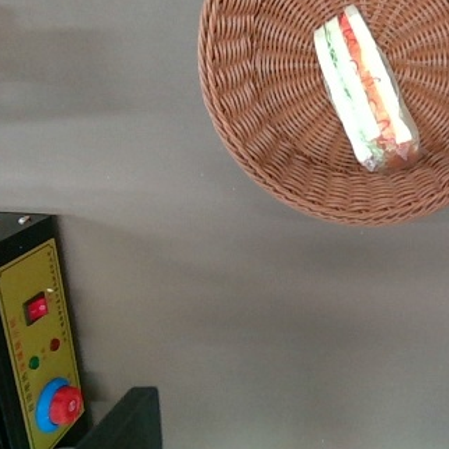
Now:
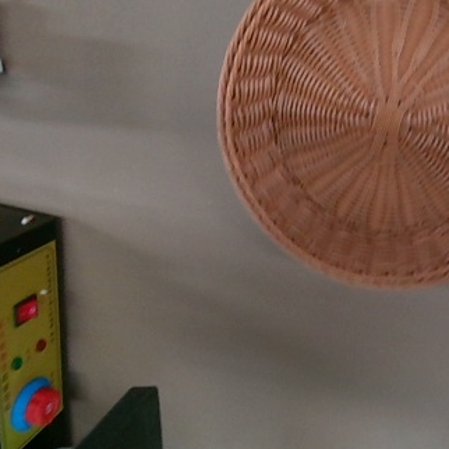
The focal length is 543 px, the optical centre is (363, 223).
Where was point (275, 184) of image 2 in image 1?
[265, 141]
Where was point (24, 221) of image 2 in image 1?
[21, 220]
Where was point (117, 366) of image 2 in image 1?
[133, 358]
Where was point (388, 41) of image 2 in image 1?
out of view
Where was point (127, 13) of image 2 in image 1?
out of view
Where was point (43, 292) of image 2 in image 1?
[50, 289]
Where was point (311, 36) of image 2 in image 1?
out of view
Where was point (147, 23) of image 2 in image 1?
[116, 4]
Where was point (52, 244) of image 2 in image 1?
[51, 242]
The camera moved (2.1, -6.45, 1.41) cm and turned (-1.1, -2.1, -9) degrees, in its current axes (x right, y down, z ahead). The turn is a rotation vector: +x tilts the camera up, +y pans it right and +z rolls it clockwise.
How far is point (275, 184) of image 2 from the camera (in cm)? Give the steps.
In image 1: (265, 141)
Lens distortion: small
With the camera's turn undone = (265, 141) rotated by (1.1, 2.1, 9) degrees = (300, 118)
Parallax in y = 118 - 184 = -66 px
Pixels from centre = 118 - 223 = -105 px
Depth = (focal length * move down - pixels from centre * move ahead) / parallax = (543 * (-6.45) - (-105) * 1.41) / (-66) = (-3502.35 - (-148.05)) / (-66) = -3354.3 / (-66) = 50.8 cm
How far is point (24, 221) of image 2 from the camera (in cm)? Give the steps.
In image 1: (21, 220)
Lens distortion: small
With the camera's turn undone = (21, 220) rotated by (1.1, 2.1, 9) degrees = (53, 159)
Parallax in y = 159 - 221 = -62 px
Pixels from centre = 159 - 223 = -64 px
Depth = (focal length * move down - pixels from centre * move ahead) / parallax = (543 * (-6.45) - (-64) * 1.41) / (-62) = (-3502.35 - (-90.24)) / (-62) = -3412.11 / (-62) = 55.0 cm
